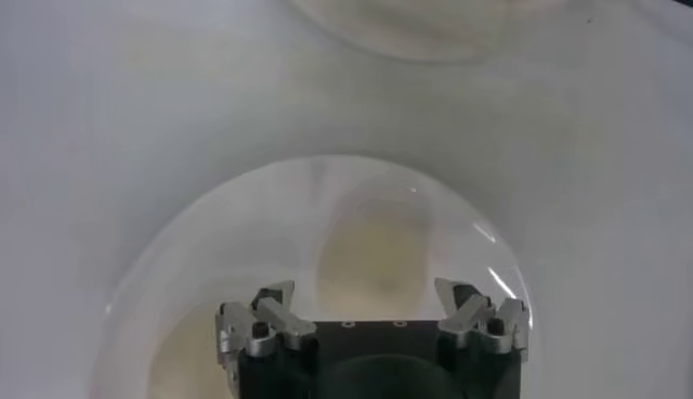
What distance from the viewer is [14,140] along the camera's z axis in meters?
0.230

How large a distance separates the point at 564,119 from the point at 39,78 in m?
0.391

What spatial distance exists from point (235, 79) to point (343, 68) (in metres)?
0.079

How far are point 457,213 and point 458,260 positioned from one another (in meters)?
0.038

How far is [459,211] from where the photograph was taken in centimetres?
26.4

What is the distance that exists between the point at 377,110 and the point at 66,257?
0.237m

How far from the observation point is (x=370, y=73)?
0.892 ft

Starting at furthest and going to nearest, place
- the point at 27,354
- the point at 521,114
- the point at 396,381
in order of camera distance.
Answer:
the point at 521,114, the point at 27,354, the point at 396,381

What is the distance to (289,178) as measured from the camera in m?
0.243

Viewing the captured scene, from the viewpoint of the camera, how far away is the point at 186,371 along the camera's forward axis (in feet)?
0.772

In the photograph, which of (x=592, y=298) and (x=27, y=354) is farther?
(x=592, y=298)

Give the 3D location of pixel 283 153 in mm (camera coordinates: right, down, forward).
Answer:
(-49, -36, 260)

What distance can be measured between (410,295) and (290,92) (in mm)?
176

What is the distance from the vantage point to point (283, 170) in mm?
240

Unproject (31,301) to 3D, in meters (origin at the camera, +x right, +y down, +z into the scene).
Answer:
(-0.208, 0.064, 0.232)

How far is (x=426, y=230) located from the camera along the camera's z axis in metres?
0.268

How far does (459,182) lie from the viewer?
0.285m

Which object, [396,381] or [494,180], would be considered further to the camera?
[494,180]

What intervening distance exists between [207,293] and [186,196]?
0.223ft

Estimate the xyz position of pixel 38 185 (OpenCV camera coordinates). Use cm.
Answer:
(-20.4, -1.2, 23.2)

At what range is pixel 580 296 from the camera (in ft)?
1.010

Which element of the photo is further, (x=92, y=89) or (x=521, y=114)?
(x=521, y=114)

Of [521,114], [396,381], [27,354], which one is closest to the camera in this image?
[396,381]
